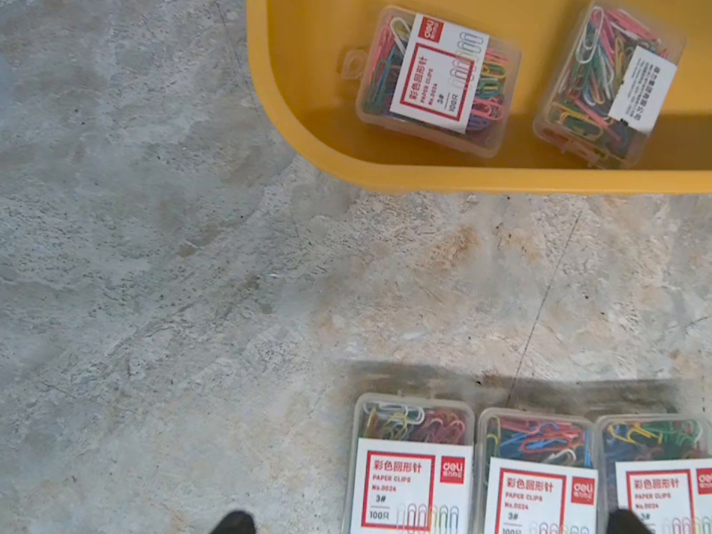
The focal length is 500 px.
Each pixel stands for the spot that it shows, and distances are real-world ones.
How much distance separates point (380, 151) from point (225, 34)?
0.098 m

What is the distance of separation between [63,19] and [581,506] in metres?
0.324

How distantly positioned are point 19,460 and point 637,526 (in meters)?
0.260

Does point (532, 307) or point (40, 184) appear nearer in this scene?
point (532, 307)

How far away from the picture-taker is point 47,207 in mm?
261

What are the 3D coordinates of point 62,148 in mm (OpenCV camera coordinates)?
(-137, -54, 263)

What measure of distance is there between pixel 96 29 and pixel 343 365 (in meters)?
0.198

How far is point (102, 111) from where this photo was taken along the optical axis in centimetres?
26.3

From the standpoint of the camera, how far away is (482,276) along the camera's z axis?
0.243 metres

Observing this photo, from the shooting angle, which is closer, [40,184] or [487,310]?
[487,310]

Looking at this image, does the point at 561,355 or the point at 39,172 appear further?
the point at 39,172

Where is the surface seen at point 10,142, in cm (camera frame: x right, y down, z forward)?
(-16.1, -5.7, 26.5)

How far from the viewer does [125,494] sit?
24.6 centimetres

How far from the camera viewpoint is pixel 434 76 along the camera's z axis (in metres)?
0.225

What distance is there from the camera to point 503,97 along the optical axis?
0.741 ft

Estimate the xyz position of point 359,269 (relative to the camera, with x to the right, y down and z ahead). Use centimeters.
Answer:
(0.4, 0.1, 24.7)

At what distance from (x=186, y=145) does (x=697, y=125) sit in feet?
0.854

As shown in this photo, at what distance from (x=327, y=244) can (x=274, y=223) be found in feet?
0.090

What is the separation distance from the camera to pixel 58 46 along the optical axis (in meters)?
0.268

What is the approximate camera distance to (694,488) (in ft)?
0.672

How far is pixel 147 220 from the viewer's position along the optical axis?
0.257 meters
